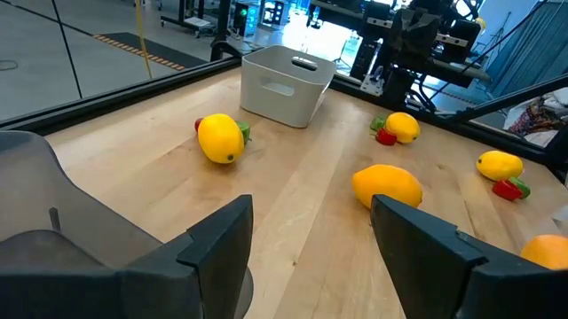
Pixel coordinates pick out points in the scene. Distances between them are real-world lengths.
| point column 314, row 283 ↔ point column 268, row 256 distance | 1.8 inches. |
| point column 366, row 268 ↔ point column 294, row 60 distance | 18.7 inches. |
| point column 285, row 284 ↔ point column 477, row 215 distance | 12.1 inches. |
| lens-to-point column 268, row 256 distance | 9.8 inches. |
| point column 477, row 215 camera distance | 15.3 inches. |
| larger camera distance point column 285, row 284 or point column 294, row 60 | Point column 294, row 60. |
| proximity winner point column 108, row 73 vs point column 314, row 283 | Point column 314, row 283. |
